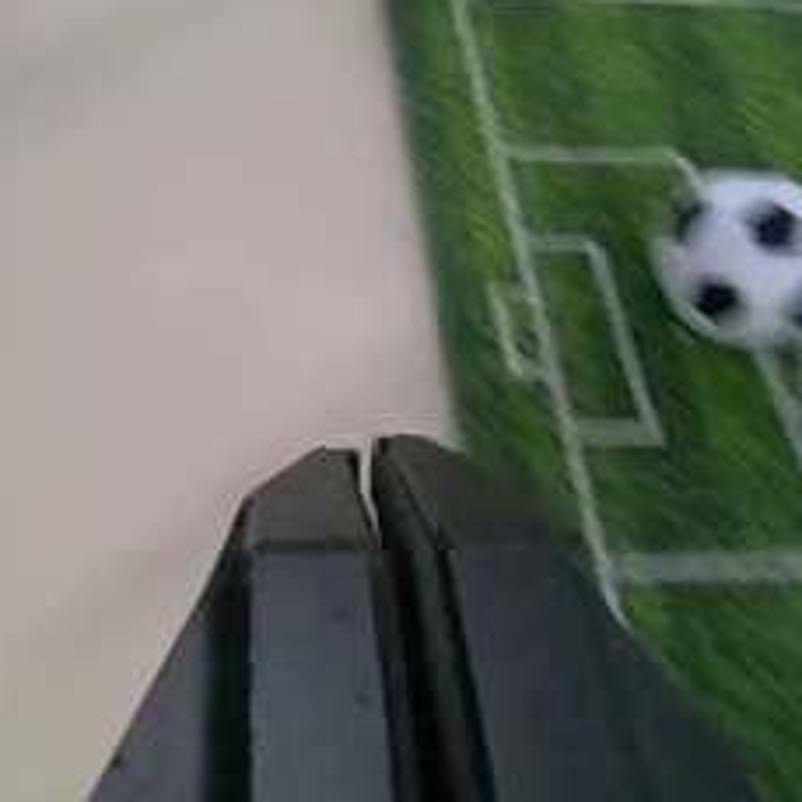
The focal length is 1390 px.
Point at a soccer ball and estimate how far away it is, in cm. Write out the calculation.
Position in the image: (751, 250)
Edges: (747, 173), (747, 348)
Size in the image = 348 - 173 = 175 px
Physical size: about 2.3 cm
Distance = focal length * physical size / size in the image = 1390 * 2.3 / 175 = 18.3 cm
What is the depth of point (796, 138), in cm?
22.6
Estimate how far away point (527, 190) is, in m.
0.214
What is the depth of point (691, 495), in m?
0.171
